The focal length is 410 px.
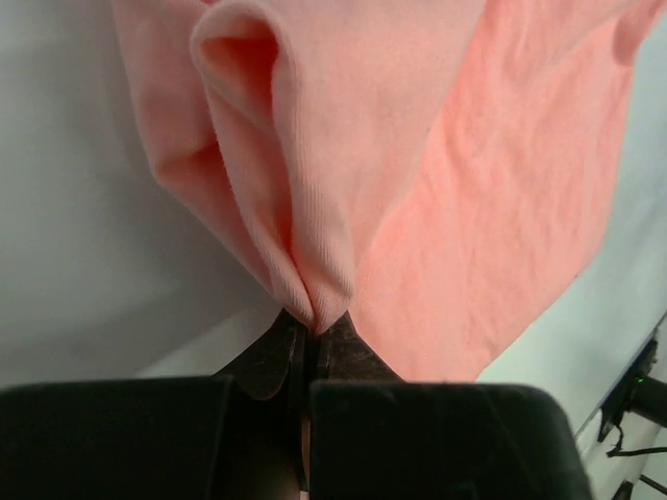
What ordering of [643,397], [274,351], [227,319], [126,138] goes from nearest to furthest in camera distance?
[274,351], [126,138], [227,319], [643,397]

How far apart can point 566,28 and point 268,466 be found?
0.893 ft

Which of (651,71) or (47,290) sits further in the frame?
(651,71)

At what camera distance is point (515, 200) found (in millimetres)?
249

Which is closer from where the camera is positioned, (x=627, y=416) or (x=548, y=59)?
(x=548, y=59)

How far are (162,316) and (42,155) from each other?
0.058 m

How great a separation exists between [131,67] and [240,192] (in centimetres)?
4.2

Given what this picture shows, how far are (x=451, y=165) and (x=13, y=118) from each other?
17.2 cm

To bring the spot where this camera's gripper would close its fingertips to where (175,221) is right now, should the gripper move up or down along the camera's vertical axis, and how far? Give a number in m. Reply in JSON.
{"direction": "up", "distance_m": 0.027}

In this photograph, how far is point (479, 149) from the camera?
21.3cm

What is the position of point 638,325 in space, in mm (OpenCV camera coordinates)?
(460, 106, 614)

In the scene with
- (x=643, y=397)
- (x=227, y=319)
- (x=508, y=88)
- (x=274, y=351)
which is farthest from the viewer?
(x=643, y=397)

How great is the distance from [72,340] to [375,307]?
0.119 metres

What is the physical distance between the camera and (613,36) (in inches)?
10.76

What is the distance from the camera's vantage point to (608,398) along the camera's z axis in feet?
1.981

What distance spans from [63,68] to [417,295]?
6.59 inches

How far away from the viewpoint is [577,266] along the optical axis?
0.340 meters

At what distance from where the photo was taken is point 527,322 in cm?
30.5

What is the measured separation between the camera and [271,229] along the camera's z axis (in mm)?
107

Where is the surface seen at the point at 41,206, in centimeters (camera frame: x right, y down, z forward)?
(-7.6, -1.3, 10.4)

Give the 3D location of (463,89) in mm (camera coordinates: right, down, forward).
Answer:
(60, -79, 191)

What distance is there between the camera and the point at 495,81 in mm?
205

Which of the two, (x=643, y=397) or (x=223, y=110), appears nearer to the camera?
(x=223, y=110)

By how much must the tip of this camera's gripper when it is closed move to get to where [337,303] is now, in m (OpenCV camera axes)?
(0.006, -0.003, -0.036)

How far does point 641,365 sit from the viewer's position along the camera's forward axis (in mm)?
650

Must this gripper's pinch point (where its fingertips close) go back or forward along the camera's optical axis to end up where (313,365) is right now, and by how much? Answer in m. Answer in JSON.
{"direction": "back", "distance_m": 0.060}

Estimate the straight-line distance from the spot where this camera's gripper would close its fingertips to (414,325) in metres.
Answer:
0.081
